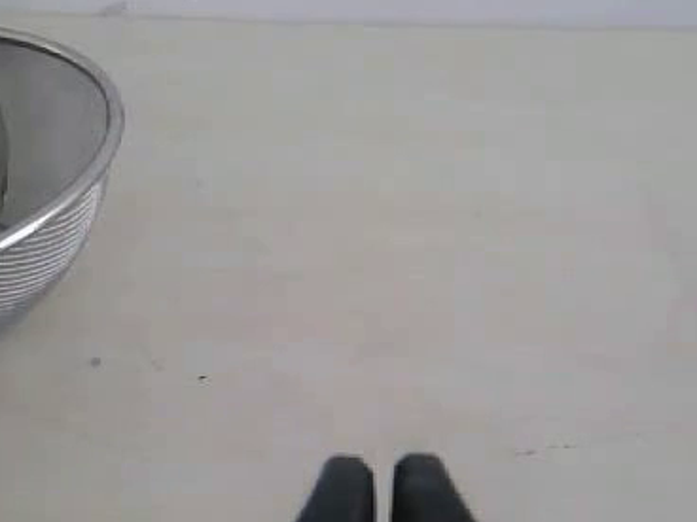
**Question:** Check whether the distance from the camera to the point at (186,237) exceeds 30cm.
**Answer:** yes

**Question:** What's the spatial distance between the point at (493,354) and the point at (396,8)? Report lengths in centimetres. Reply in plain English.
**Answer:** Around 35.3cm, point to point.

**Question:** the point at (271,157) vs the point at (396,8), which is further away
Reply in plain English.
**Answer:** That's the point at (396,8).

